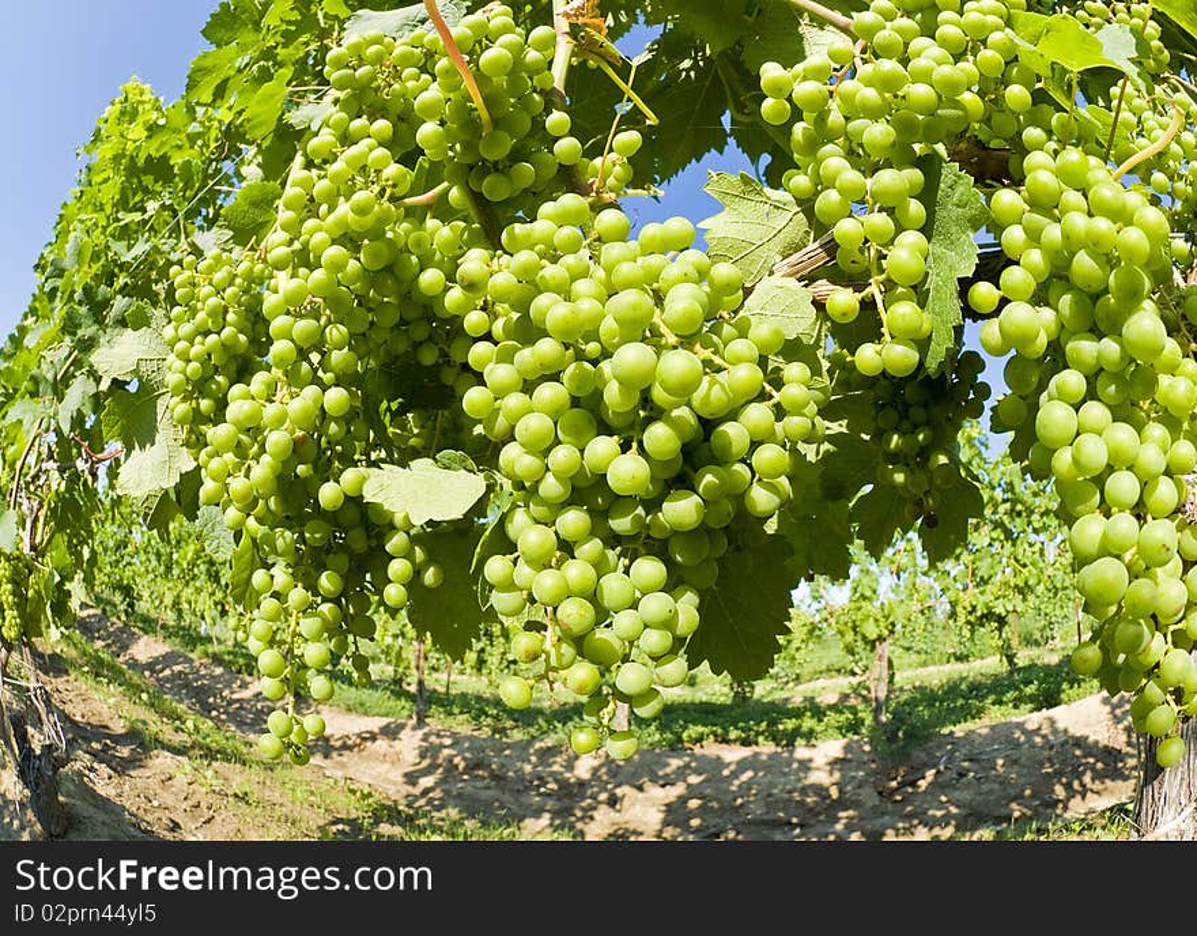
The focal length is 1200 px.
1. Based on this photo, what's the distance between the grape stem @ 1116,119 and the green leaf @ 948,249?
0.069 m
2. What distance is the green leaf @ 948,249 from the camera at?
0.411 m
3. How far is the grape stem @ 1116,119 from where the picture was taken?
0.404 m
